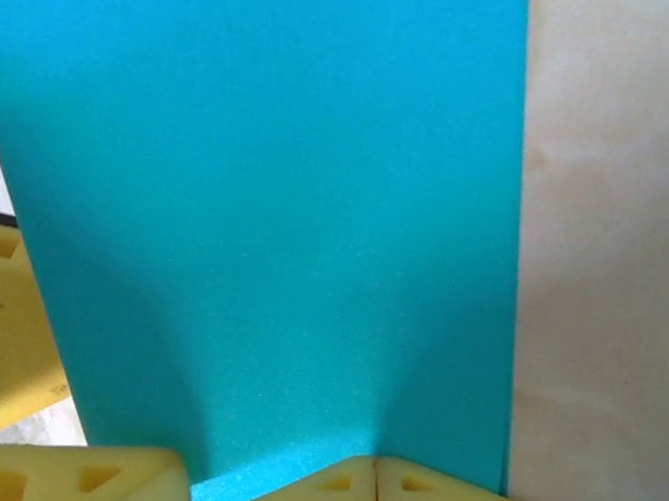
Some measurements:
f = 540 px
Prompt: Distance of the point at x=265, y=195 from the lens?
Response: 7.7 centimeters

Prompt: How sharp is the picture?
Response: Somewhat soft and grainy.

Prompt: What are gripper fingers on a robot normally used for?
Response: They are used to grasp and hold objects.

Prompt: What distance separates the surface at x=169, y=140 from the camera?
Response: 8.0 centimeters

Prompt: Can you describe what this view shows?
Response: A flat, plain blue-green surface fills most of the view, with a pale beige surface running along the right side. Yellow plastic-looking parts with small cutouts show along the bottom edge, and another yellow part is at the left edge.

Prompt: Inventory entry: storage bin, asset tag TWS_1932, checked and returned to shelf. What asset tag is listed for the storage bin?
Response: The storage bin's asset tag is TWS_1932.

Prompt: Need depth of the surface at x=564, y=313 from the camera.
Response: 6.1 centimeters

Prompt: The surface at x=387, y=64 closer than 15 centimeters to the lens? Write 1 for yes and 0 for no.
Response: 1

